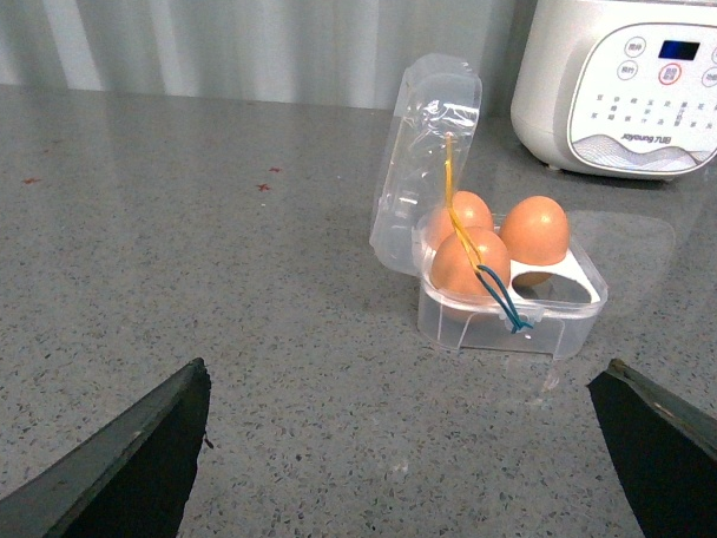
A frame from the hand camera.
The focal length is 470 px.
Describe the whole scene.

An open clear plastic carton holding brown eggs sits on a speckled grey surface, with a yellow and blue strand hanging over its front. Behind it to the right is a white appliance with buttons and a small dark display. Two dark gripper fingers reach in from the lower corners.

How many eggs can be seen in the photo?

There are three eggs.

Looking at this photo, what's the depth of the box at [501, 329]? A rough figure will do. Reply in plain English.

That's 24 cm.

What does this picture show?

It shows an open clear plastic carton of brown eggs on a speckled grey surface, with a white appliance behind it and dark gripper fingers in the foreground.

